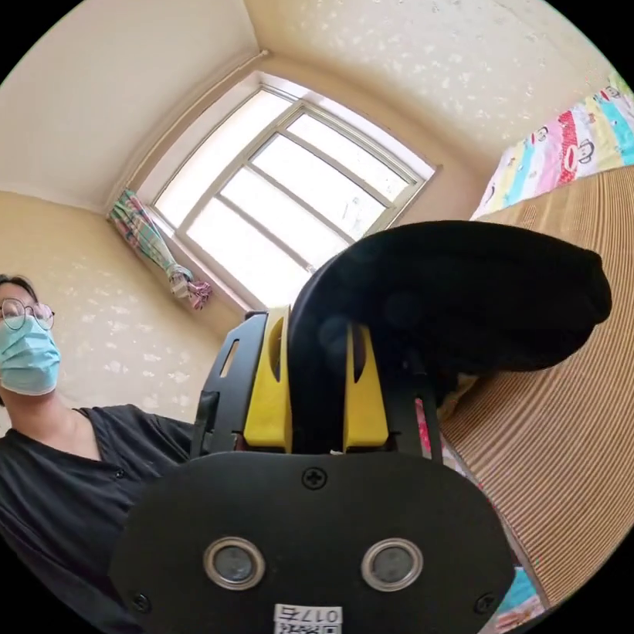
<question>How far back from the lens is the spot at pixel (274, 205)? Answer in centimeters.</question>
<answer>150.1</answer>
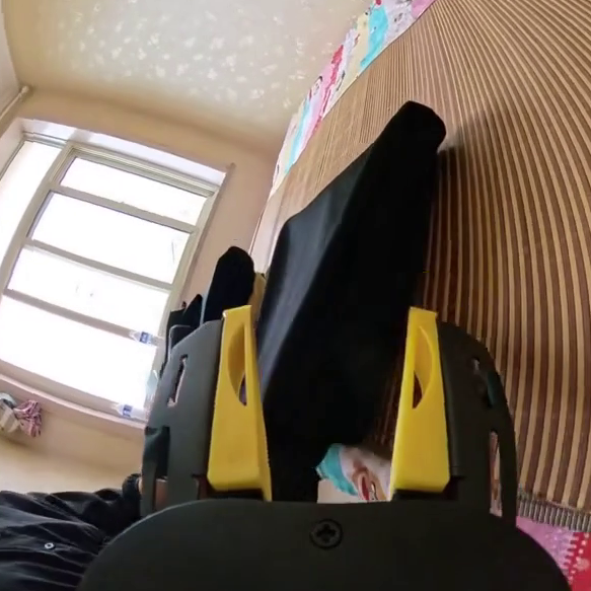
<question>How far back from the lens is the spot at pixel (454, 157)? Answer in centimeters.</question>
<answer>22.4</answer>
